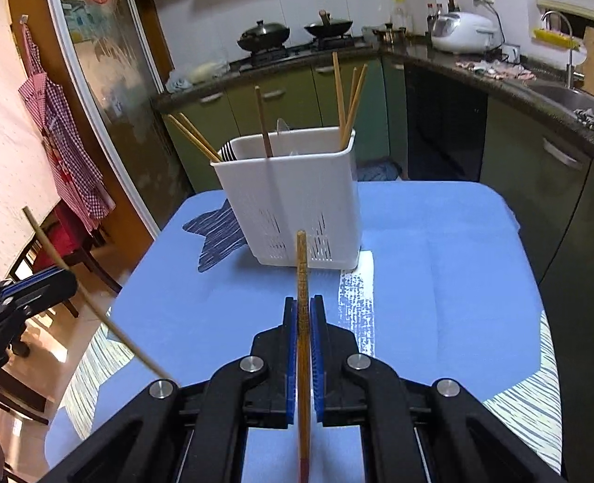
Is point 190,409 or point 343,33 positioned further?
point 343,33

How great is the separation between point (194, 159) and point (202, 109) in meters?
0.33

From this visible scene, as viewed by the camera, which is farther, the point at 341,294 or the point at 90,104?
the point at 90,104

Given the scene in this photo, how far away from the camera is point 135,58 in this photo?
3.857ft

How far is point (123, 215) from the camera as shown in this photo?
3.851ft

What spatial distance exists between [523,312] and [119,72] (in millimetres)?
1637

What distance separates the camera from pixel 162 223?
51.87 inches

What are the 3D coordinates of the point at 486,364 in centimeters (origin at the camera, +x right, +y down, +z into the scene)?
(18.4, 12.0, 21.7)

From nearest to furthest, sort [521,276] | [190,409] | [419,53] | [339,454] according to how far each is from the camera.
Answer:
[190,409], [339,454], [521,276], [419,53]

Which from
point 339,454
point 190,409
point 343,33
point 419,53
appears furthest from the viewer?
point 343,33

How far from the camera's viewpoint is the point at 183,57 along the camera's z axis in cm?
161.2

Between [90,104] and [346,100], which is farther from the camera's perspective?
[346,100]

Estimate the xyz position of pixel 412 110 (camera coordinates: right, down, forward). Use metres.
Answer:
(0.552, -0.625, 1.205)

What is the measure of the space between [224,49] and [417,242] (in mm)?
1811

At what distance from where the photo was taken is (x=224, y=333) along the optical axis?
0.32 metres

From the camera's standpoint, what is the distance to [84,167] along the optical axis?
0.94m

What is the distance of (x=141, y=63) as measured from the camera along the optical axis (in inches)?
48.85

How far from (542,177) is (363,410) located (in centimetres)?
78.4

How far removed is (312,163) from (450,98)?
0.93 meters

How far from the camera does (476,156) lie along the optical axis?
32.12 inches

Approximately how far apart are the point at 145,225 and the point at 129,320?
3.128ft

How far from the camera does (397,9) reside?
1.45m

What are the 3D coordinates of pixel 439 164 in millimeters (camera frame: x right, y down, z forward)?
(626, -339, 1128)
